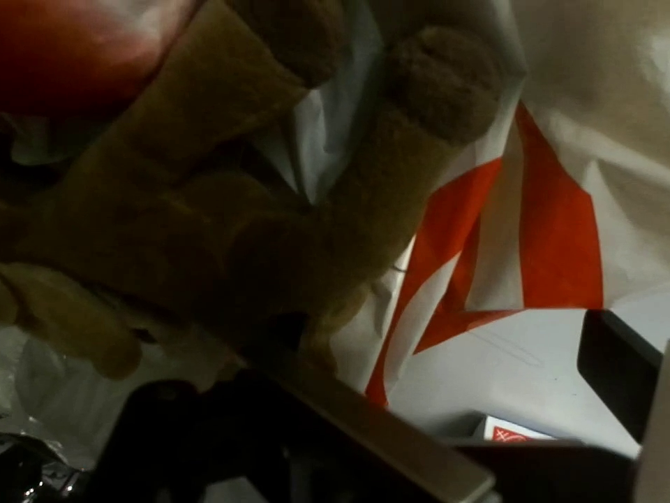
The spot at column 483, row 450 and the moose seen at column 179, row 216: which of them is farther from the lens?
the moose seen at column 179, row 216
